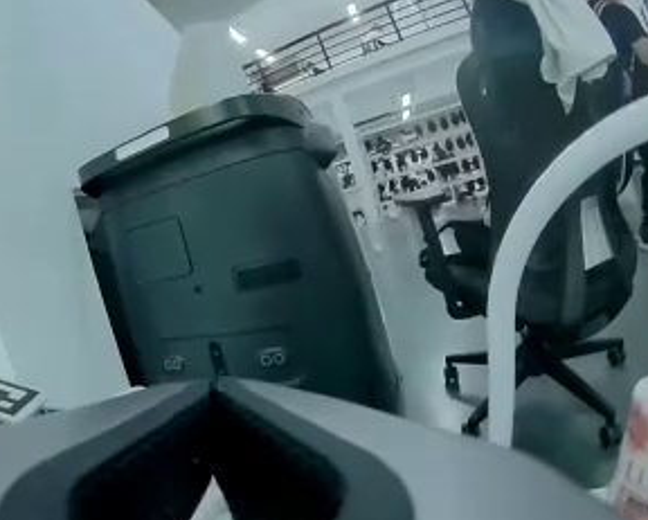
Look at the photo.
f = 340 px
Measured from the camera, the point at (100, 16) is 1.654 meters away.
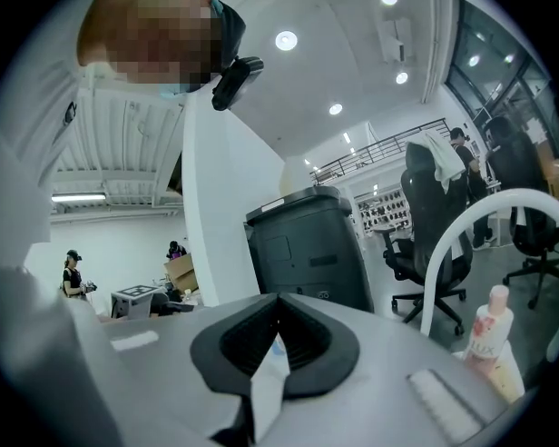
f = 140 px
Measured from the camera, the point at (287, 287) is 0.660 meters away.
